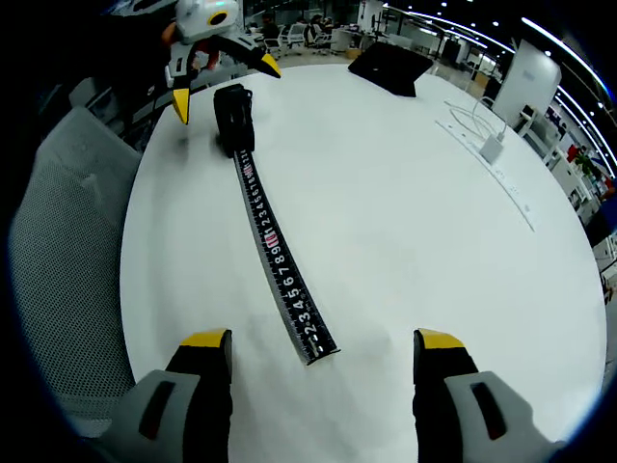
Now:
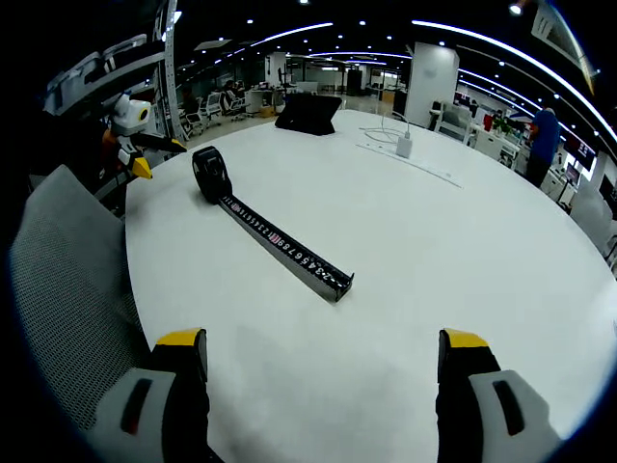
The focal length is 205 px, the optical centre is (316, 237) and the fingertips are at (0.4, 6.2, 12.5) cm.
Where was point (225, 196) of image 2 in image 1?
[243, 150]
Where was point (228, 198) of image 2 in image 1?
[246, 154]
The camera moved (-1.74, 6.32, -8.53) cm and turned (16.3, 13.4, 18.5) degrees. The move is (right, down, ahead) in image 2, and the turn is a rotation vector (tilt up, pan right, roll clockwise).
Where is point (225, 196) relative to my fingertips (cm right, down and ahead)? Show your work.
Match in image 1: (243, 150)
Lens distortion: noticeable, but triangulation still works here
Without the rotation = (243, 150) rotated by (-16.3, -13.4, -18.5) degrees = (173, 242)
Disparity in x = 173 - 225 = -52 px
Pixels from centre = 173 - 316 = -143 px
Depth = (focal length · move right - pixels from centre · move ahead) / disparity = (205 · (-1.74) - (-143) · (-8.53)) / (-52) = (-356.7 - 1219.79) / (-52) = -1576.49 / (-52) = 30.3 cm
Right of the camera ≈ -14.8 cm
Down from the camera ≈ -6.7 cm
From the fingertips = (right, down, depth) - fingertips = (-14.8, -6.7, 30.3) - (0.4, 6.2, 12.5) = (-15.2, -12.9, 17.8) cm
Would the fingertips close on that exact spot? no
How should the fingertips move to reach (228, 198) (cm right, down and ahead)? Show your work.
Match in image 1: (246, 154)
Lens distortion: small
Without the rotation = (246, 154) rotated by (-16.3, -13.4, -18.5) degrees = (177, 245)
Disparity in x = 177 - 228 = -51 px
Pixels from centre = 177 - 316 = -139 px
Depth = (focal length · move right - pixels from centre · move ahead) / disparity = (205 · (-1.74) - (-139) · (-8.53)) / (-51) = (-356.7 - 1185.67) / (-51) = -1542.37 / (-51) = 30.2 cm
Right of the camera ≈ -14.0 cm
Down from the camera ≈ -6.3 cm
From the fingertips = (right, down, depth) - fingertips = (-14.0, -6.3, 30.2) - (0.4, 6.2, 12.5) = (-14.4, -12.5, 17.7) cm
Would the fingertips close on that exact spot? no
